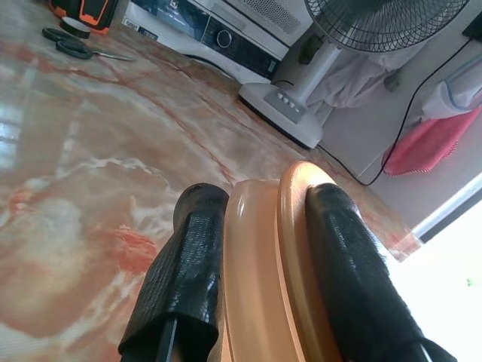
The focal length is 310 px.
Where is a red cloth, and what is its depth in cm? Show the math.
Location: (432, 141)
Edge pixels: (420, 124), (446, 156)
Size in pixels = sqrt((446 - 420)^2 + (156 - 124)^2) = 41 px
Actual size ≈ 9.9 cm
Depth = focal length * actual size / size in pixels = 310 * 9.9 / 41 = 74.9 cm
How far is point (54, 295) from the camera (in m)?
0.161
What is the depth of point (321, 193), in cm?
9.1
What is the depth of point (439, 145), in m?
0.727
